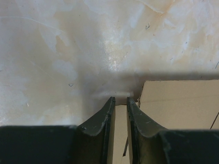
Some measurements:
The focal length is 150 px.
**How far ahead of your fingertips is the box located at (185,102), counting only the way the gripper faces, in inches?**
1.6

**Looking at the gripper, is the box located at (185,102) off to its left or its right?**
right

